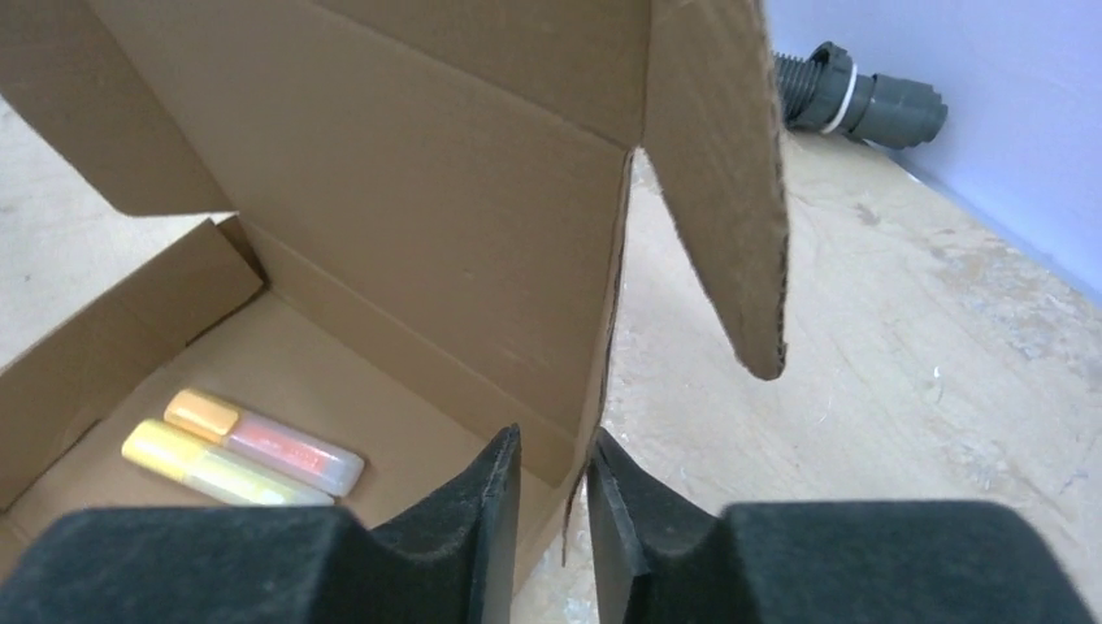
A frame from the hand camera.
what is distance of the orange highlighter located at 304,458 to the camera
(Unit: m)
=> About 0.301 metres.
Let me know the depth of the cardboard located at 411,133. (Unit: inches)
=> About 6.4 inches.
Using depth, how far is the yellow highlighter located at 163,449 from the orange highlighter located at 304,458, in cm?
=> About 7.4 centimetres.
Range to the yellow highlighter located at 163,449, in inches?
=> About 11.7 inches.
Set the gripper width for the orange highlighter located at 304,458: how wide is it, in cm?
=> About 2.3 centimetres.
